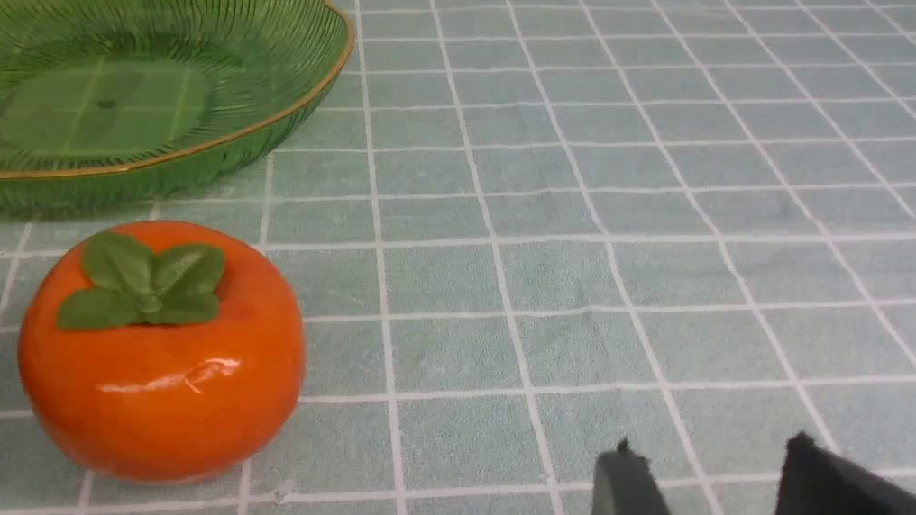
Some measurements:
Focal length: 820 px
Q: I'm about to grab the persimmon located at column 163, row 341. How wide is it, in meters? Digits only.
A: 0.079
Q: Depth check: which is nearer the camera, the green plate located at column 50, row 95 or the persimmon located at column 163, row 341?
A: persimmon
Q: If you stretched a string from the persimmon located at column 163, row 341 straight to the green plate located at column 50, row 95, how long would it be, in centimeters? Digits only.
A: 27.0
